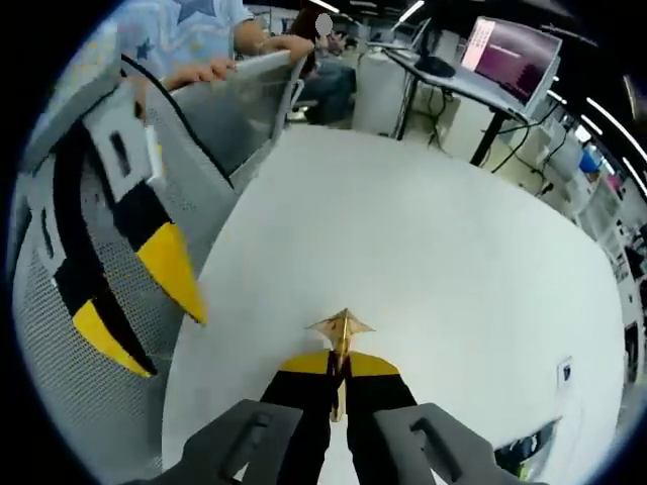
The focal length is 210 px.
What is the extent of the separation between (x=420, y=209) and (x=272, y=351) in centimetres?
20.7

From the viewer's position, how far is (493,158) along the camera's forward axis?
1840 mm

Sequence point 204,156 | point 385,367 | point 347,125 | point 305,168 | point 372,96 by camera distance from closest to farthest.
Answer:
point 385,367
point 204,156
point 305,168
point 372,96
point 347,125

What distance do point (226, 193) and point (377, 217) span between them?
6.59 inches

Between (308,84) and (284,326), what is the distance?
1.448m

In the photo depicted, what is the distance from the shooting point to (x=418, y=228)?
0.701 feet

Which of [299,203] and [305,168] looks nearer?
[299,203]

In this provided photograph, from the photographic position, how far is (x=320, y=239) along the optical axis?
19.5 cm

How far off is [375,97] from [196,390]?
171.9 cm

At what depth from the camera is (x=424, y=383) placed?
0.136 meters

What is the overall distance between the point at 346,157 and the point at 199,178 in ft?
0.606

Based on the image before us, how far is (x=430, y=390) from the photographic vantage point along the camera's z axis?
133mm

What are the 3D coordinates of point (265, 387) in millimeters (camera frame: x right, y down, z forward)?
(-52, 98, 127)

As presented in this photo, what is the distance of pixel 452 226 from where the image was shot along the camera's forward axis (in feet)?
0.726

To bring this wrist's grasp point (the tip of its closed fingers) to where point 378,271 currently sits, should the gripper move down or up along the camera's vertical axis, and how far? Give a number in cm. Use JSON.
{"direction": "up", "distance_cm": 3.9}

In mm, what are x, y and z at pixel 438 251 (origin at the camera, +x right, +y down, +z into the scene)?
(103, -2, 202)

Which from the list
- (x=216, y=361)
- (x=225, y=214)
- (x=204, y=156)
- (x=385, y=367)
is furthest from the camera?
(x=225, y=214)

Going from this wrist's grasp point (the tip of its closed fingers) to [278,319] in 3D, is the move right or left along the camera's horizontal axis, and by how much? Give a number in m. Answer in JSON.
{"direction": "left", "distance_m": 0.057}

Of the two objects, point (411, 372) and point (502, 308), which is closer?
point (411, 372)

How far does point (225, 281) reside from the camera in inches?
6.52

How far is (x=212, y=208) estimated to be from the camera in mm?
196

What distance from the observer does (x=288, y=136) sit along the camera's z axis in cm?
28.7

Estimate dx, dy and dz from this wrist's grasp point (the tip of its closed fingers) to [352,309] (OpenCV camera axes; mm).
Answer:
(1, -11, 37)

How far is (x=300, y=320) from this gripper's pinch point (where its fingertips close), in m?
0.049

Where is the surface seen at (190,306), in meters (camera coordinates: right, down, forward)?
(-0.064, 0.023, 0.075)

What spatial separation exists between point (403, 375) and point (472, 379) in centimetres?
7.1

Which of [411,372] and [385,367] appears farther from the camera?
[411,372]
